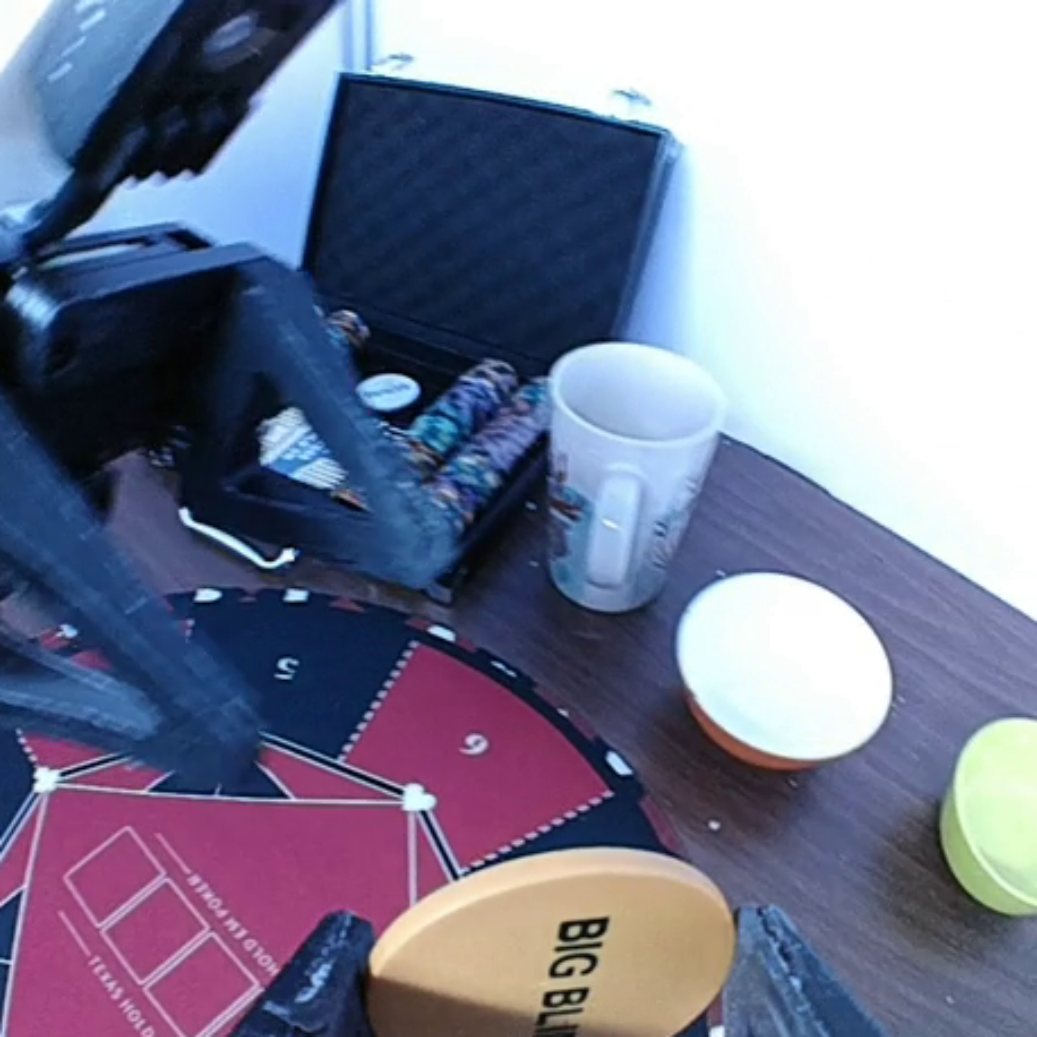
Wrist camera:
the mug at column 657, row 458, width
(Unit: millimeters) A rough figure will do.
80
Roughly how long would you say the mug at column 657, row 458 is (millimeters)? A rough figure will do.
154
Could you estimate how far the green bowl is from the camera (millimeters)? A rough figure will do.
361
